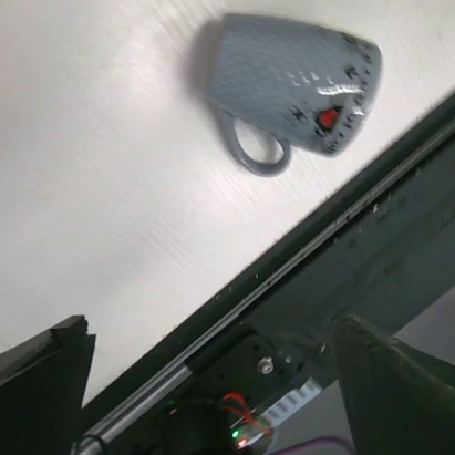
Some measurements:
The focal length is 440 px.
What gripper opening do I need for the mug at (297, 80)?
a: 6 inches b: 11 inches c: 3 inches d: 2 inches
c: 3 inches

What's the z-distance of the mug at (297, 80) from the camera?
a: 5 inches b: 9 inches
b: 9 inches

